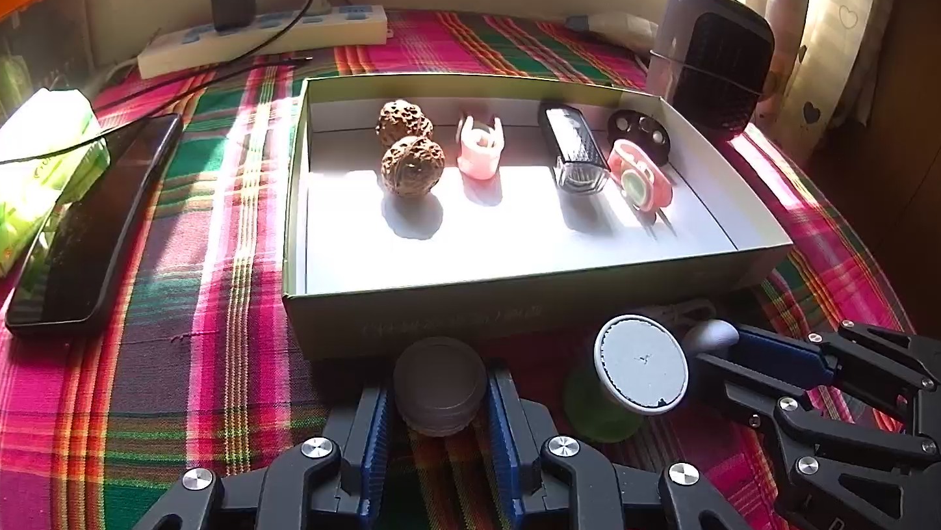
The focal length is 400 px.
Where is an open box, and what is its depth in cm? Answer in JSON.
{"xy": [523, 282], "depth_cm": 11.7}
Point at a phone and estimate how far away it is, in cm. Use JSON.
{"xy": [94, 224], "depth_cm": 14.9}
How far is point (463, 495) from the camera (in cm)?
10.7
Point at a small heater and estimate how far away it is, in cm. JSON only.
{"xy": [715, 61], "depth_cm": 23.0}
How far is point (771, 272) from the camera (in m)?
0.186
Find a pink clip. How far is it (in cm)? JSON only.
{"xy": [481, 145], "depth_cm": 20.3}
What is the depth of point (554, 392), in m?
0.132
